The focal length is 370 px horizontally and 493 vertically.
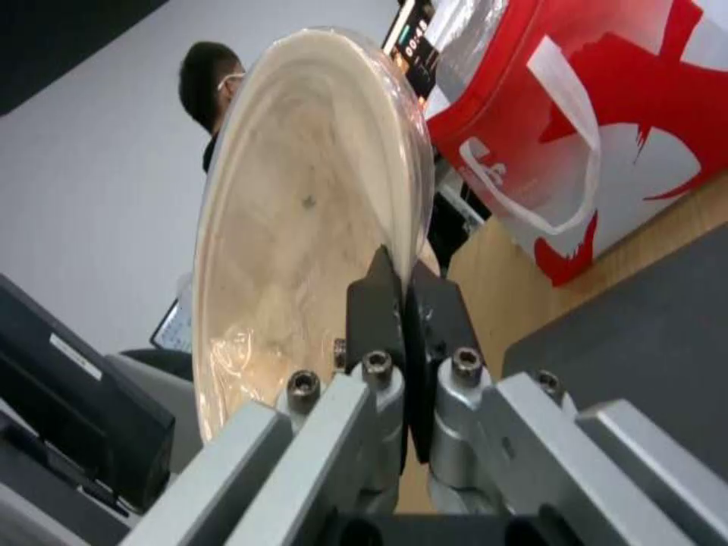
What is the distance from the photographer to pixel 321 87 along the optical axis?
0.150 metres

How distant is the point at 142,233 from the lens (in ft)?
8.879

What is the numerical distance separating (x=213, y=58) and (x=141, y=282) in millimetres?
1861

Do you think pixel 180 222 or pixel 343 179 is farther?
pixel 180 222

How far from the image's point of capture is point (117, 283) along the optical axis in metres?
2.546

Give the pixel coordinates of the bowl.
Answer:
(304, 228)

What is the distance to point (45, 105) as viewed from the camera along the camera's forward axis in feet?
9.048

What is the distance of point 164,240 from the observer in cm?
274.7

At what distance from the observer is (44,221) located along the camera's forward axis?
98.56 inches

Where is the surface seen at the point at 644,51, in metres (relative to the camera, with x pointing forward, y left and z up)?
(0.335, -0.256, 0.154)

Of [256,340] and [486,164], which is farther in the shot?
[486,164]

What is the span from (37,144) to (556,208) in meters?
3.469

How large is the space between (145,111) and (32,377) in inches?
119.00

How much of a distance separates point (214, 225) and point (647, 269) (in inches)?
18.84

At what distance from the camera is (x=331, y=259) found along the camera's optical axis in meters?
0.185

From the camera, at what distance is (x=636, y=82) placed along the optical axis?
13.74 inches

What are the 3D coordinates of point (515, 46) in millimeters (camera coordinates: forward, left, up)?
(331, -136, 155)

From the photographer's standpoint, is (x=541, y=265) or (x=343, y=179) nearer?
(x=343, y=179)
